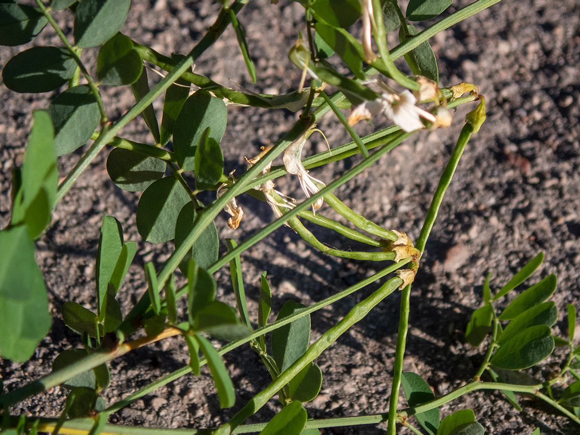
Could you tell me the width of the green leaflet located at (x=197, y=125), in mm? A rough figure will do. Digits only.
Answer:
9
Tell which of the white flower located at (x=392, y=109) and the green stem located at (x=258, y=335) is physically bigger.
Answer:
green stem
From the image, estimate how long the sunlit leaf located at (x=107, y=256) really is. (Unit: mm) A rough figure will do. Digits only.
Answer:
18
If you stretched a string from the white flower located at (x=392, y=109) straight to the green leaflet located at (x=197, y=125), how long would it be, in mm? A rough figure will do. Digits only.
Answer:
37
